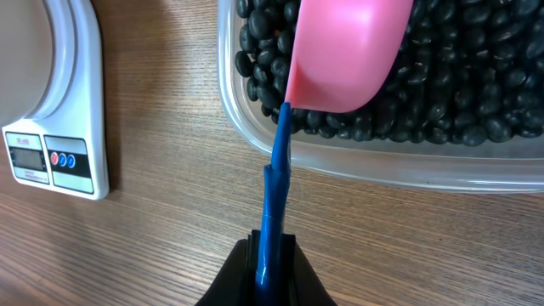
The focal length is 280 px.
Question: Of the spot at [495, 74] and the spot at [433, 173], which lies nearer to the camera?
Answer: spot at [433, 173]

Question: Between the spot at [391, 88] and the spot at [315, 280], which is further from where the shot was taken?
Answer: spot at [391, 88]

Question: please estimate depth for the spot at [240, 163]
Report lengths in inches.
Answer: 8.4

